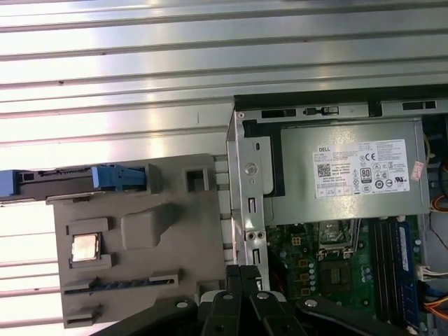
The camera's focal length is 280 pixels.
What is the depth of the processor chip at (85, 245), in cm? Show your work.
Actual span ≈ 3.3 cm
Opposite edges: (85, 234), (85, 260)
Apparent span = 260 − 234 = 26 px
Distance from the camera = focal length × actual span / apparent span = 280 × 3.3 / 26 = 35.5 cm
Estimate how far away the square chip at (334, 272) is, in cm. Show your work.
Actual span ≈ 4.1 cm
Opposite edges: (334, 261), (336, 293)
Apparent span = √((336 − 334)² + (293 − 261)²) = 32 px
Distance from the camera = focal length × actual span / apparent span = 280 × 4.1 / 32 = 35.9 cm
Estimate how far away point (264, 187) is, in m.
0.209
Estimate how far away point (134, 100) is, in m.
0.382
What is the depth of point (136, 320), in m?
0.097
